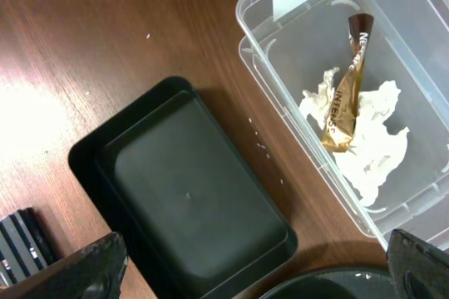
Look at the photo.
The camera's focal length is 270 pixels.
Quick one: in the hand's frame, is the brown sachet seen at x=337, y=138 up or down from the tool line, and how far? Down 6.1 centimetres.
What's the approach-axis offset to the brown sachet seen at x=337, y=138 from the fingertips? 23.6 centimetres.
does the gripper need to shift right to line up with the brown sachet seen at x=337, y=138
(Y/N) Y.
